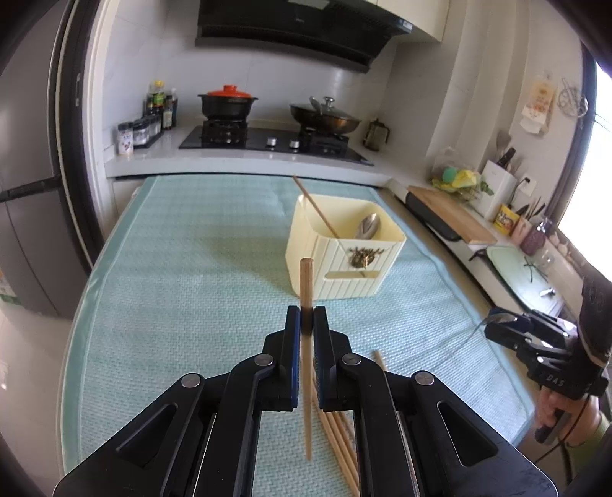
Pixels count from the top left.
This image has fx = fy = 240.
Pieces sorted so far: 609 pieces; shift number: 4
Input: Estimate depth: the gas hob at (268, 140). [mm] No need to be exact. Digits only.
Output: 767
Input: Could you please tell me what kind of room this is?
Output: A kitchen
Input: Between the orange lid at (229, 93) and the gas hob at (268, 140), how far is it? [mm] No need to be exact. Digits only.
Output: 255
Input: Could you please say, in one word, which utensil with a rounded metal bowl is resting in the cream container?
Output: Spoon
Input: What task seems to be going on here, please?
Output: Putting chopsticks into a holder
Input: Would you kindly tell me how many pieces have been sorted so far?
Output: 609 pieces
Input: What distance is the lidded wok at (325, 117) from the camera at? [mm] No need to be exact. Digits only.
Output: 789
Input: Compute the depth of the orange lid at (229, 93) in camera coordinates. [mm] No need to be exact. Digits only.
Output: 706
